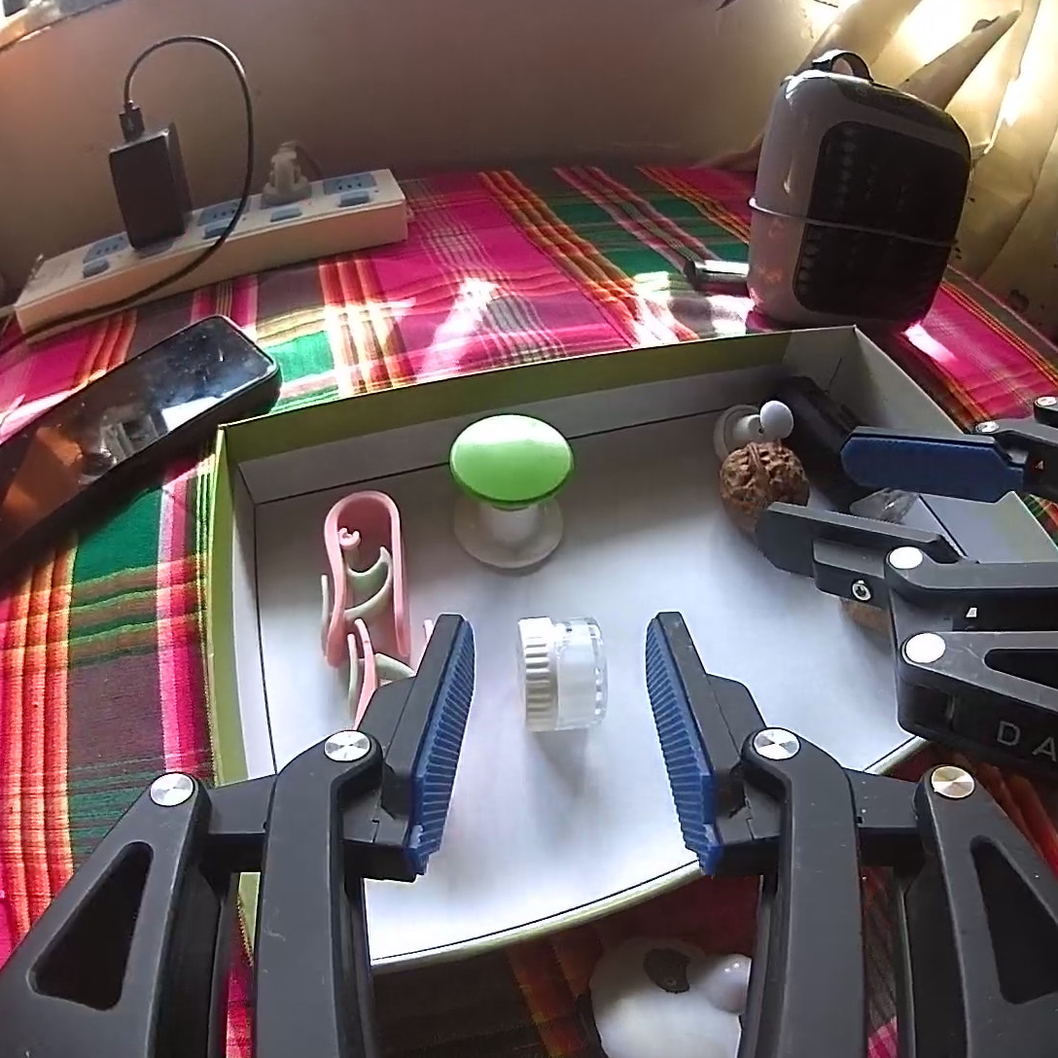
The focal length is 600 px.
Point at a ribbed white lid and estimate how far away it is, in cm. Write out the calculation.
Pixel: (563, 674)
Opposite edges: (522, 676), (604, 670)
Apparent span = sqrt((604 - 522)**2 + (676 - 670)**2) = 82 px
Physical span ~ 1.8 cm
Depth = focal length * physical span / apparent span = 600 * 1.8 / 82 = 13.2 cm
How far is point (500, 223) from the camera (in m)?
0.353
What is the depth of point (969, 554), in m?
0.186
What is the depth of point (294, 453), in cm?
17.2
